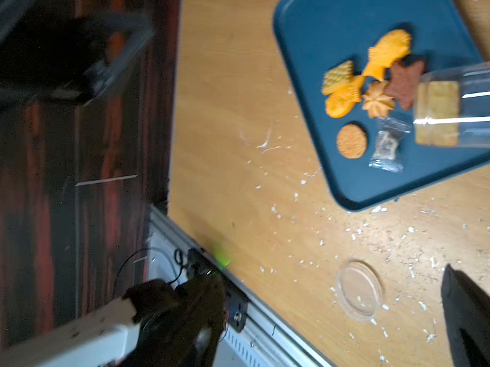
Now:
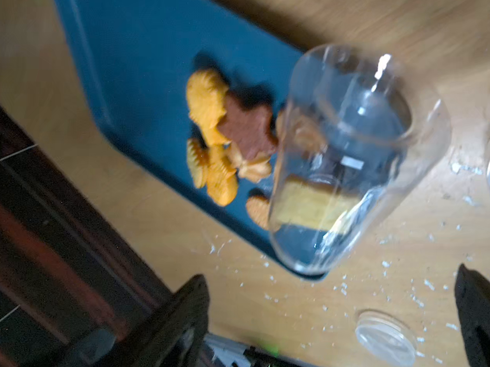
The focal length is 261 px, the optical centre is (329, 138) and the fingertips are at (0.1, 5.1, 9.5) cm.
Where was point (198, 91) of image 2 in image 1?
[395, 40]
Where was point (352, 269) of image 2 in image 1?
[378, 221]
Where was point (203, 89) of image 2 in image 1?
[400, 41]
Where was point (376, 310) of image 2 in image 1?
[368, 264]
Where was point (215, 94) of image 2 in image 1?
[404, 48]
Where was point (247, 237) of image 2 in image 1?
[318, 150]
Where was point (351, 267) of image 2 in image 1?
[379, 219]
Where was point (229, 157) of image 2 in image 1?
[366, 89]
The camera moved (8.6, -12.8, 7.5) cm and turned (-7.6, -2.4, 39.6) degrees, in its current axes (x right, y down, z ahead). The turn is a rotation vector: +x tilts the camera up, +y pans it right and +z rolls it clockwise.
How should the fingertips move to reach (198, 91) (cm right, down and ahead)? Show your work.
In image 1: (395, 40)
Lens distortion: small
Without the rotation = (395, 40) rotated by (7.6, 2.4, -39.6) degrees = (315, -25)
Parallax in x = 315 - 198 = 117 px
Pixels from centre = 315 - 329 = -14 px
Depth = (focal length * move right - pixels from centre * move ahead) / parallax = (261 * 8.6 - (-14) * 7.5) / 117 = (2244.6 - (-105)) / 117 = 2349.6 / 117 = 20.1 cm
Right of the camera ~ -10.2 cm
Down from the camera ~ -3.4 cm
From the fingertips = (right, down, depth) - fingertips = (-10.2, -3.4, 20.1) - (0.1, 5.1, 9.5) = (-10.3, -8.5, 10.6) cm
If I closed now, would that point be between the fingertips? no
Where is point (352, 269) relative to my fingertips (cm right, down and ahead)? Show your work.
In image 1: (378, 221)
Lens distortion: small
Without the rotation = (378, 221) rotated by (7.6, 2.4, -39.6) degrees = (417, 135)
Parallax in y = 135 - 269 = -134 px
Pixels from centre = 135 - 138 = -3 px
Depth = (focal length * move down - pixels from centre * move ahead) / parallax = (261 * (-12.8) - (-3) * 7.5) / (-134) = (-3340.8 - (-22.5)) / (-134) = -3318.3 / (-134) = 24.8 cm
Right of the camera ~ 2.1 cm
Down from the camera ~ 11.6 cm
From the fingertips = (right, down, depth) - fingertips = (2.1, 11.6, 24.8) - (0.1, 5.1, 9.5) = (2.0, 6.5, 15.3) cm
If I closed now, would that point be between the fingertips? no
